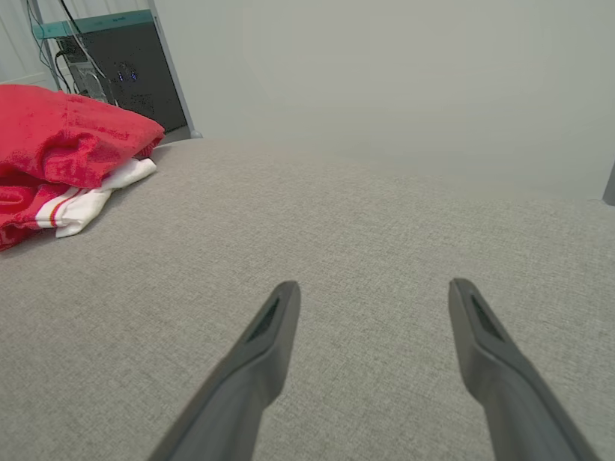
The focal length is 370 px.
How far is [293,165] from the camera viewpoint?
44.1 cm

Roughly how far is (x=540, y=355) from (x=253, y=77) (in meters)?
0.823

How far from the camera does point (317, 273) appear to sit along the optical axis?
24.3 cm

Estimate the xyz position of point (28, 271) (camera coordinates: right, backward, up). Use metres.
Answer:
(-0.211, -0.313, -0.032)

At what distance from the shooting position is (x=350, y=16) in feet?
2.109

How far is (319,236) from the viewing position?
282 millimetres

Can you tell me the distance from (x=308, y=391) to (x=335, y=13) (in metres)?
0.665

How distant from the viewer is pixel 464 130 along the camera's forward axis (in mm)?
605

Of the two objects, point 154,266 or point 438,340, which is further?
point 154,266

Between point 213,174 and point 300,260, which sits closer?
point 300,260

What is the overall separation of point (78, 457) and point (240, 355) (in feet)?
0.482

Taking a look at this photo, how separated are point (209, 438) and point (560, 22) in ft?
2.016

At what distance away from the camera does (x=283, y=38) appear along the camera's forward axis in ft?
2.462

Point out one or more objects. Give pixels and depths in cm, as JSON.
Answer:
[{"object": "garment", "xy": [19, 162], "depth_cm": 36.1}]

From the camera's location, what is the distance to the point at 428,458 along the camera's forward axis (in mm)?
134

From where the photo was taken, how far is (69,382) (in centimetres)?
20.9

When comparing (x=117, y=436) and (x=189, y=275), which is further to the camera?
(x=189, y=275)

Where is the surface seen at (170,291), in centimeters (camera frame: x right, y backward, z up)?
(-8.7, -25.4, -4.0)
